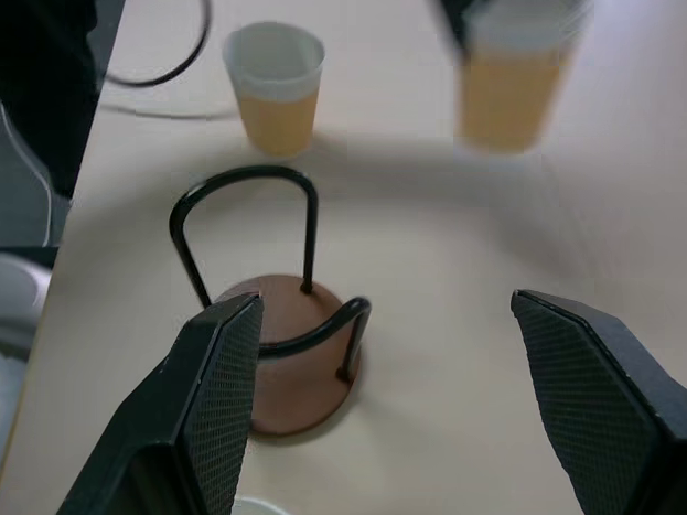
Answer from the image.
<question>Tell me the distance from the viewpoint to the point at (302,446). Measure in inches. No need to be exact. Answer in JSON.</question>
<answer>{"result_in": 10}</answer>
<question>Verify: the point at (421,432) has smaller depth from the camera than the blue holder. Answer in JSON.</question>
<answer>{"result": null}</answer>
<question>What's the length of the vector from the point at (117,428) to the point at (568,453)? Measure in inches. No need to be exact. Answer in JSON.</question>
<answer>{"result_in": 3}</answer>
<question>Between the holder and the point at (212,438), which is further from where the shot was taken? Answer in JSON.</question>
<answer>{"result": "holder"}</answer>
